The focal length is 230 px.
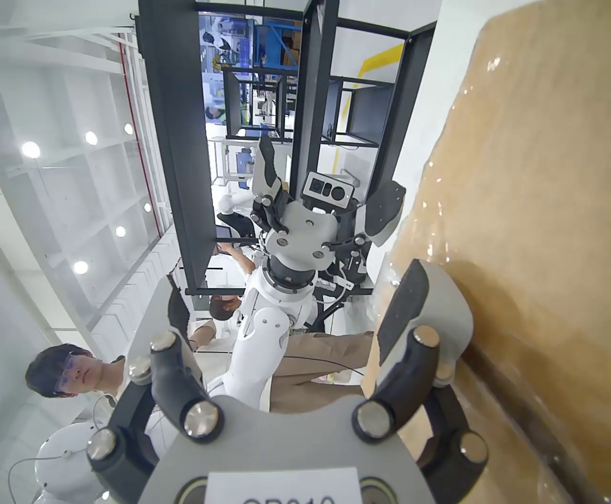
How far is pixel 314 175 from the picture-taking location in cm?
28.9

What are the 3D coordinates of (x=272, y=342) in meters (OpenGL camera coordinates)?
(-0.039, -0.136, -0.344)

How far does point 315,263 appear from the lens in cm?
23.7

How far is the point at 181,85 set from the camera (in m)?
0.502

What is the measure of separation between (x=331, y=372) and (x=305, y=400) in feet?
0.452

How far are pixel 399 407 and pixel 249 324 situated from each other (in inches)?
12.35

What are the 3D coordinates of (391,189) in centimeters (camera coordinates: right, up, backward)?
(7.7, 5.1, -18.9)

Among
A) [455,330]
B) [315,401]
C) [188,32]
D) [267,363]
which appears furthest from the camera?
[315,401]

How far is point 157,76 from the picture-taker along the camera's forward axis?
402 millimetres

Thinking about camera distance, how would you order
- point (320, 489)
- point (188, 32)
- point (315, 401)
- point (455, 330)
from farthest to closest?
point (315, 401) → point (188, 32) → point (455, 330) → point (320, 489)

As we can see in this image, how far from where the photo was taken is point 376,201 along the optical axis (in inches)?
7.87

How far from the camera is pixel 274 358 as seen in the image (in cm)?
36.0

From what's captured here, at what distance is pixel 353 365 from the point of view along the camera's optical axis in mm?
908

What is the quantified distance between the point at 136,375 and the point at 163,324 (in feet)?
0.061

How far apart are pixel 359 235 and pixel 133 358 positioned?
170mm

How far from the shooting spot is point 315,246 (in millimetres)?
223

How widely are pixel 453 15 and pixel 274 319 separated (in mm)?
510

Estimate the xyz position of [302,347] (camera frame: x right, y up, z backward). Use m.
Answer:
(0.017, -0.374, -0.901)

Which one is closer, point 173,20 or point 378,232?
point 378,232

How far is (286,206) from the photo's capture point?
0.717ft

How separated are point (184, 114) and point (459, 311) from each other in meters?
0.653

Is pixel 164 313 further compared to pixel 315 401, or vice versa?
pixel 315 401

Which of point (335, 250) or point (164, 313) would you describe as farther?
point (335, 250)
